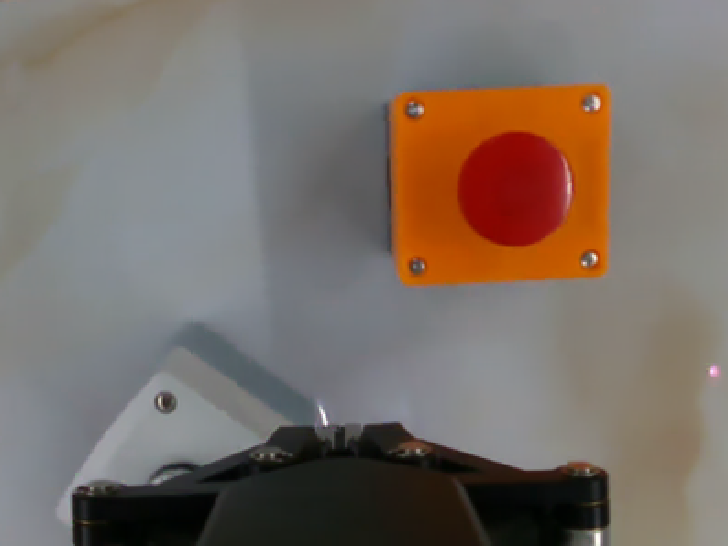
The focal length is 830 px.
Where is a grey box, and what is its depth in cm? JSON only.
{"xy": [184, 418], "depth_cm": 30.5}
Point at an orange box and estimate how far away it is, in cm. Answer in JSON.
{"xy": [499, 185], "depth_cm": 28.5}
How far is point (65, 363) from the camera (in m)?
0.377
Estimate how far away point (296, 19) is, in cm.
35.9
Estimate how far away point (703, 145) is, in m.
0.370
